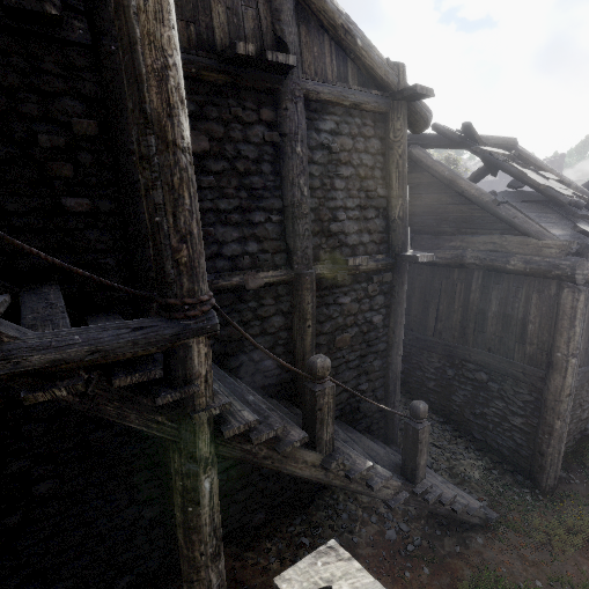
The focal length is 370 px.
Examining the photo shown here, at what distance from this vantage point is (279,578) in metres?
1.26

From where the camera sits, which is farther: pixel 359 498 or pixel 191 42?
pixel 359 498

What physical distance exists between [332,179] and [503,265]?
5.02m

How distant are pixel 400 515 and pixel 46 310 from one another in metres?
7.21

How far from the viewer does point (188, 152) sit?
2996 mm

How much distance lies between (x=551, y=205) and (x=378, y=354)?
6.76m

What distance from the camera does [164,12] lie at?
9.00 ft

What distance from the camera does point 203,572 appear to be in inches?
140

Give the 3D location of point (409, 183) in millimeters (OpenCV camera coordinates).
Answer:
(3414, -3275, 11108)

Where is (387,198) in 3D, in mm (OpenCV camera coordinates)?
(1817, -1862, 7307)

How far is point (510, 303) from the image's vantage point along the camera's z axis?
8673 millimetres

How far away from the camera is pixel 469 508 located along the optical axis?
6.70m

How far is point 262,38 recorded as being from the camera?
5513mm

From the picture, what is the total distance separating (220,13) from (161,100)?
10.8 ft

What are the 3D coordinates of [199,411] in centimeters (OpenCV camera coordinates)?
(-85, 105, 328)

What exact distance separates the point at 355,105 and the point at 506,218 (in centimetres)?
478

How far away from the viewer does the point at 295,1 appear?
566 centimetres

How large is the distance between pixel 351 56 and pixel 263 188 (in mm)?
2805

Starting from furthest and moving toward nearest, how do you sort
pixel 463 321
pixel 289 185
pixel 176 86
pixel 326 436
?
pixel 463 321
pixel 289 185
pixel 326 436
pixel 176 86

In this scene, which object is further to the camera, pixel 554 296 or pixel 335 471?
pixel 554 296

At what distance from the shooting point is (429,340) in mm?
10582

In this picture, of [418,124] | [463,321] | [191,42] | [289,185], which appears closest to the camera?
[191,42]
